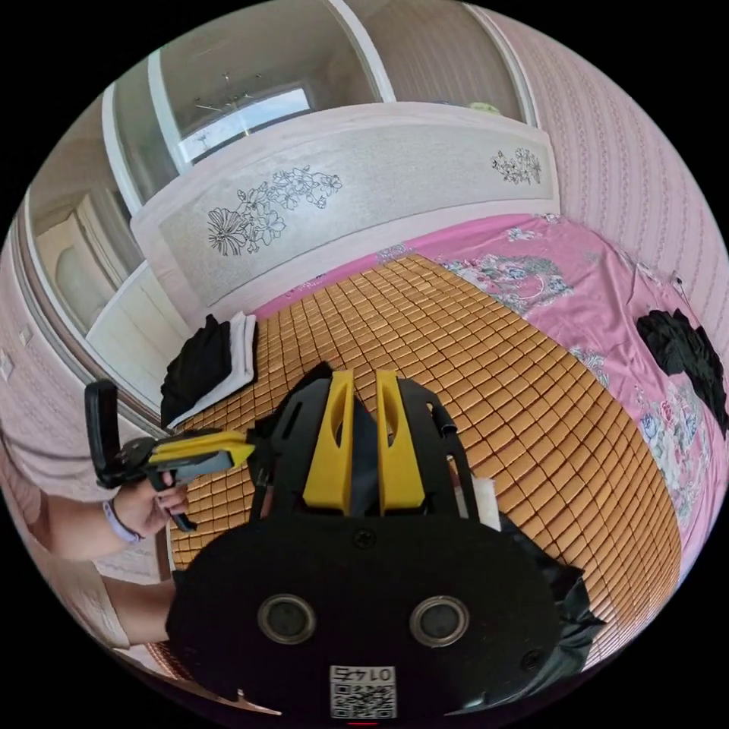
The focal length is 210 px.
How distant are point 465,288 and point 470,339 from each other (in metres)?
0.187

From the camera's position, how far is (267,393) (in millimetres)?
425

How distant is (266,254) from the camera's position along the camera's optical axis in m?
0.595

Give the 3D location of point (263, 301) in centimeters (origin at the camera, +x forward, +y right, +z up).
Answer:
(68.3, -34.9, 25.2)

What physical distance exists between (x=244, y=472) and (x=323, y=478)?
35.1 centimetres

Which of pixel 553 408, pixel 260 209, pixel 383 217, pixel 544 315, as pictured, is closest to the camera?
pixel 553 408

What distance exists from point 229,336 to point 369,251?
0.537 metres

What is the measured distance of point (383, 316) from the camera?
48.1 cm

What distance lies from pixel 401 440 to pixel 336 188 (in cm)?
76.8

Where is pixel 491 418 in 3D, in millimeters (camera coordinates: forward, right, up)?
(272, 186, -66)

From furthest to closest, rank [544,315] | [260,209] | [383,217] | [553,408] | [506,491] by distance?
1. [383,217]
2. [260,209]
3. [544,315]
4. [553,408]
5. [506,491]

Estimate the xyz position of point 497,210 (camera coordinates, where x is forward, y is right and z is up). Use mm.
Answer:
(695, 623, 746)

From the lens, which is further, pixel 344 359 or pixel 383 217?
pixel 383 217

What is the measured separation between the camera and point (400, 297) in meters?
0.513

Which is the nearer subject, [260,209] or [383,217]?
[260,209]

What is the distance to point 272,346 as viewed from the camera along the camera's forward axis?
1.737 feet

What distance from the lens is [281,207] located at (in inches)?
20.52

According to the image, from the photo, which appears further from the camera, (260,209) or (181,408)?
(260,209)

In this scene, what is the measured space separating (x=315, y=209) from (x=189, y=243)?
0.433 metres

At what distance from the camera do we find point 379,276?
0.609 metres

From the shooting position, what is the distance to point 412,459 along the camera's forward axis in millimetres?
70

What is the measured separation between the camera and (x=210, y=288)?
1.947 ft

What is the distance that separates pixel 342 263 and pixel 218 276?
43.2cm
